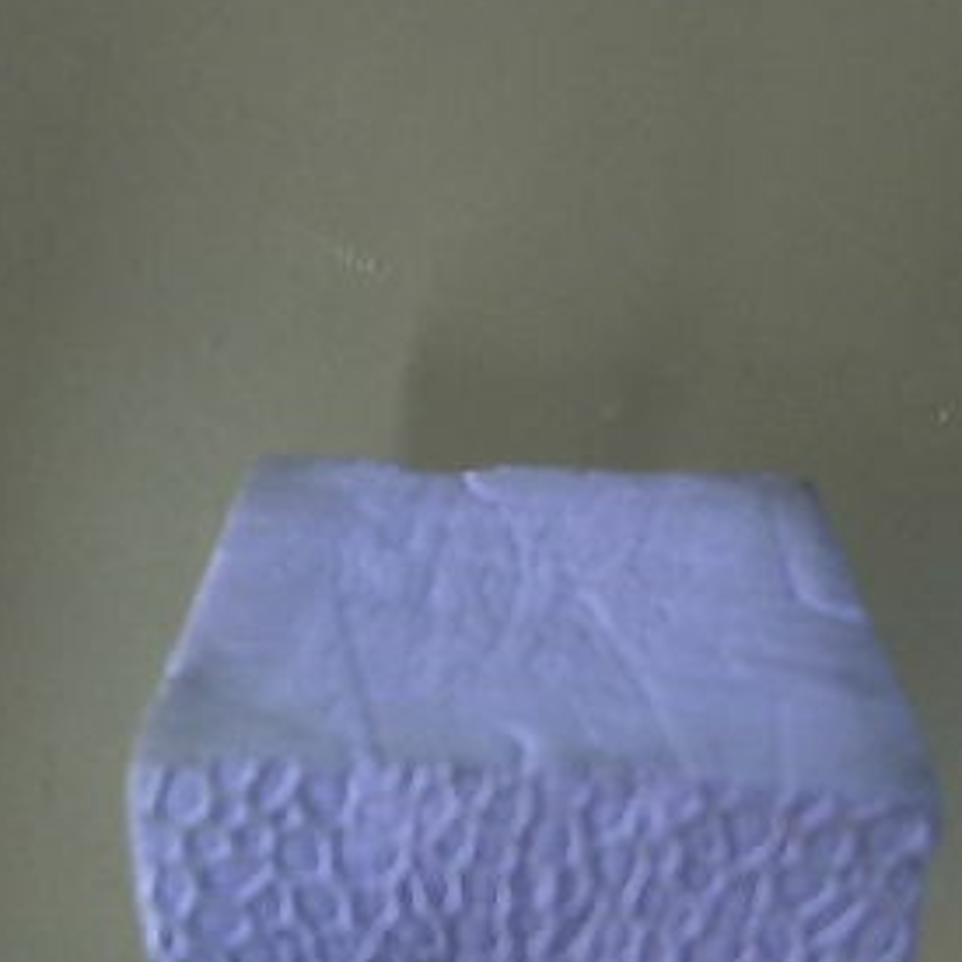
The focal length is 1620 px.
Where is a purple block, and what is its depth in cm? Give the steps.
Location: (536, 806)
Edge pixels: (138, 878), (921, 878)
Span in pixels = 921 − 138 = 783 px
Real span ≈ 5.9 cm
Depth = focal length × real span ÷ span in pixels = 1620 × 5.9 ÷ 783 = 12.2 cm
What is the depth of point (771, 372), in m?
0.212
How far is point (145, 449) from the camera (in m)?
0.213
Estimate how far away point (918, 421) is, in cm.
21.3
